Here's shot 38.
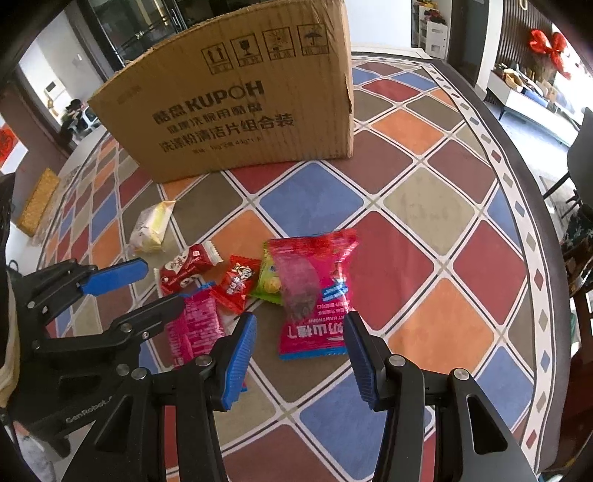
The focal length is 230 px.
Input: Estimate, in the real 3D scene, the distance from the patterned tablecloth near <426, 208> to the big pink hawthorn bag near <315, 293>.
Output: 12.0 cm
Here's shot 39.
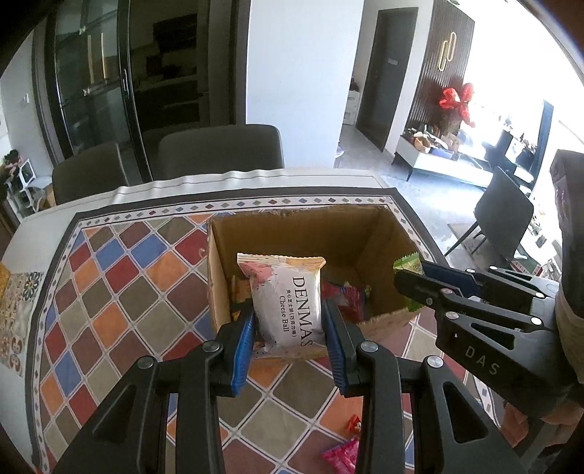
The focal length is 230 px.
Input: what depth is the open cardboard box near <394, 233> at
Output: 27.6 cm
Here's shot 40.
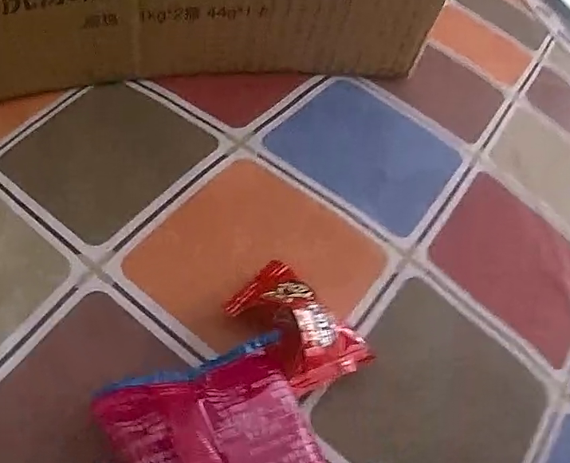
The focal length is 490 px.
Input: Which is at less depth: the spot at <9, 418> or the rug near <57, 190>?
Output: The spot at <9, 418>
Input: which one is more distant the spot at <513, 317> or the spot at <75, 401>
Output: The spot at <513, 317>
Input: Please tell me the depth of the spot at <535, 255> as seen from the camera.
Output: 18.5 cm
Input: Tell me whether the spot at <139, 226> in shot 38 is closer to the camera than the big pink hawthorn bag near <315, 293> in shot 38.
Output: No
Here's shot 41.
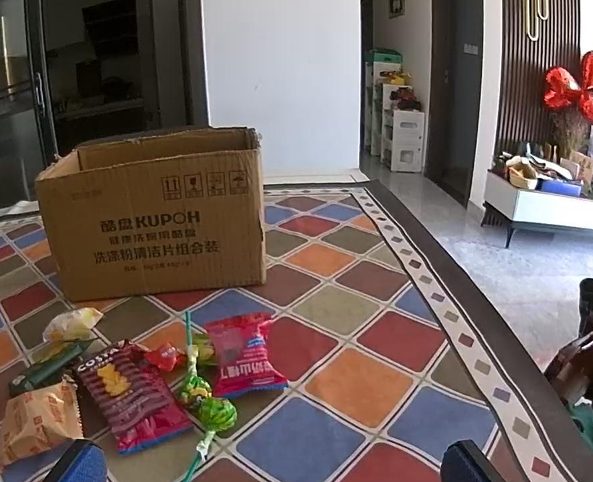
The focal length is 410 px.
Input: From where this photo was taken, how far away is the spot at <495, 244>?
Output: 235.1 cm
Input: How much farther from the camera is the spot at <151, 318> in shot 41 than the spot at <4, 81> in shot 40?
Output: 20.7 cm
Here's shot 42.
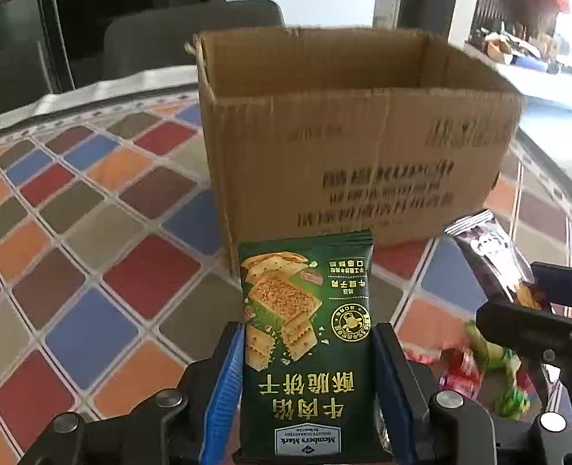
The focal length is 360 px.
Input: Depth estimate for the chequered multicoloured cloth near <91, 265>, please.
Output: 28.8 cm
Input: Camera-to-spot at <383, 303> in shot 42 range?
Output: 26.6 cm
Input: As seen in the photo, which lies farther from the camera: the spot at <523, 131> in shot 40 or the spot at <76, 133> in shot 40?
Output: The spot at <523, 131> in shot 40
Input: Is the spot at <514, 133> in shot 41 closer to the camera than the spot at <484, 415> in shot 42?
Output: No
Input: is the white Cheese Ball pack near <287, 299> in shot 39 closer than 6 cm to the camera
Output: No
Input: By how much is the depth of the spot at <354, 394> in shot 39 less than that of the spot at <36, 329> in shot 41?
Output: 30.4 cm
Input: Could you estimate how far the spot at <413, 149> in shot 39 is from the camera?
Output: 186.5 cm
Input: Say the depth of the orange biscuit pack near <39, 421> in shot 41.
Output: 21.5 cm
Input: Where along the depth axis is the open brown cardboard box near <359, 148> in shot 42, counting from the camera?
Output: 20.9 cm
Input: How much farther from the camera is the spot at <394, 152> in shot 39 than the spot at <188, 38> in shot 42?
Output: 163.3 cm
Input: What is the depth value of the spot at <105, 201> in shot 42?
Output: 34.6 cm
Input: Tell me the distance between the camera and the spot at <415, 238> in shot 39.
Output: 47.0 cm
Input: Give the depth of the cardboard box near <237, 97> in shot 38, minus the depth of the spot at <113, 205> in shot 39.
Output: -33.6 cm
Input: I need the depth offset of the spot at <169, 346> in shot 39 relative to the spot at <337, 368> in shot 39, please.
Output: 20.1 cm
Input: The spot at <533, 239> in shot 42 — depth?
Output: 31.3 cm
